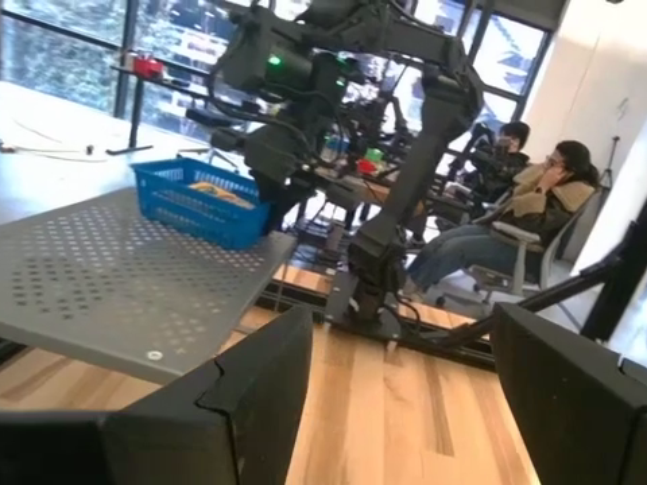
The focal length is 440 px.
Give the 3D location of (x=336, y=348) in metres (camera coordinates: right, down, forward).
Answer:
(0.021, 0.157, 0.648)

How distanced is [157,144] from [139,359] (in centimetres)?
467.3

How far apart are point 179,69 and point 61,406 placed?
14.720 ft

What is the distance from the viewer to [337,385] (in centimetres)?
56.3

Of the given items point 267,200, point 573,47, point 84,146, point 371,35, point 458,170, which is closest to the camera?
point 371,35

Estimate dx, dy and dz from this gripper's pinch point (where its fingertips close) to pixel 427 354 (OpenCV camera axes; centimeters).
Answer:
(14.8, 16.2, 58.2)

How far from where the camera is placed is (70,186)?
11.057 ft

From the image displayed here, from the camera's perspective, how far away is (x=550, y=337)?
8.0 centimetres

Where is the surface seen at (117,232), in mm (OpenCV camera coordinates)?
(-207, -10, 467)

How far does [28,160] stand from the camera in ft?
11.992

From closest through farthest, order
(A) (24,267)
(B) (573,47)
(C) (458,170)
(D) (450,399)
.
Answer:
(A) (24,267) < (D) (450,399) < (C) (458,170) < (B) (573,47)

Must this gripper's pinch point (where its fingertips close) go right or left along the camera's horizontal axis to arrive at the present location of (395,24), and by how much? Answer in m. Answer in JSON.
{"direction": "right", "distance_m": 0.061}

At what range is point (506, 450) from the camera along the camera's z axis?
0.516 meters

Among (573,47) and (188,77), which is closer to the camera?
(573,47)

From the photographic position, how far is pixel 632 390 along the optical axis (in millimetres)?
59

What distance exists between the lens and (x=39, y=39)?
449.5 centimetres

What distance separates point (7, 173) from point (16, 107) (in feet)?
5.041

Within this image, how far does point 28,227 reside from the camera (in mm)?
424

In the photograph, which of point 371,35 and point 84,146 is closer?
point 371,35

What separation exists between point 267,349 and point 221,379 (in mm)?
12

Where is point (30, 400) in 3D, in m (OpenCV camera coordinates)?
(-0.275, 0.150, 0.437)

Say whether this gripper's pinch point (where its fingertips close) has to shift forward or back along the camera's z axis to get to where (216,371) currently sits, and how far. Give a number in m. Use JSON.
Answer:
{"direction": "back", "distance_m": 0.036}

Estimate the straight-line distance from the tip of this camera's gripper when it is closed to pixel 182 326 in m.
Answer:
0.266

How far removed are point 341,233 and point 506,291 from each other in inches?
43.33

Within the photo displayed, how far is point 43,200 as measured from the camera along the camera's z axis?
3055mm

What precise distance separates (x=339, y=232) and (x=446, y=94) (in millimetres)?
2319

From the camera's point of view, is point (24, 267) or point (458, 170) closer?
point (24, 267)
